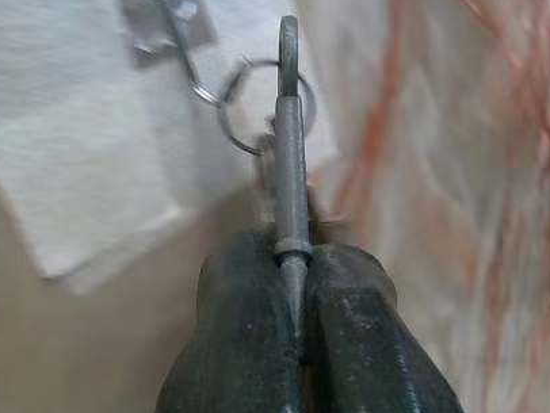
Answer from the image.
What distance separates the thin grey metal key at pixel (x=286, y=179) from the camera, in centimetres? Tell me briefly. The thin grey metal key at pixel (x=286, y=179) lies at roughly 10.8 cm from the camera.
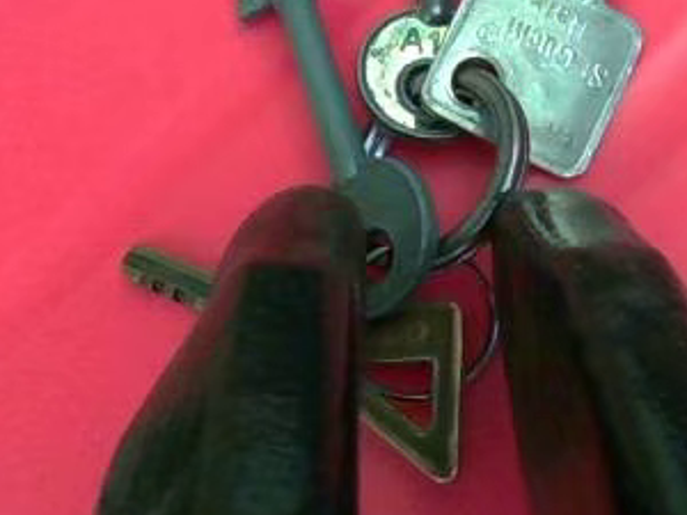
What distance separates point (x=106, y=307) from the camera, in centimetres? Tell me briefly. Point (x=106, y=307) lies at roughly 12.9 cm from the camera.
